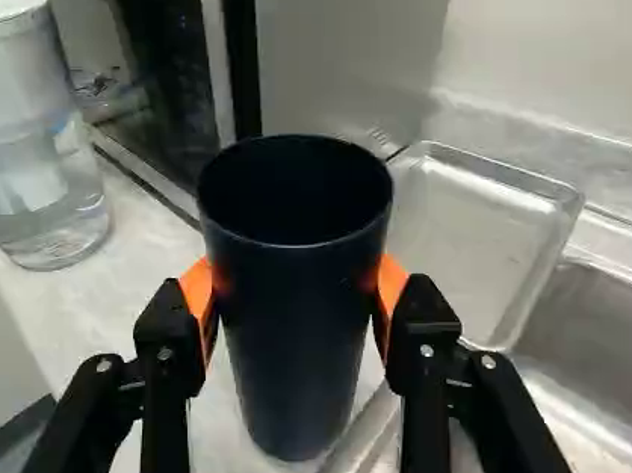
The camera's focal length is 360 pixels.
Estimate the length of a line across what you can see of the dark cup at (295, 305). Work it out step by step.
Real size ≈ 17.0 cm
Edge pixels: (295, 135), (295, 461)
Size in the image = 461 - 135 = 326 px
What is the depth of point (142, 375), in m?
0.116
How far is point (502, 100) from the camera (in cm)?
53.4
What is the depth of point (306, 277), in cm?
11.3
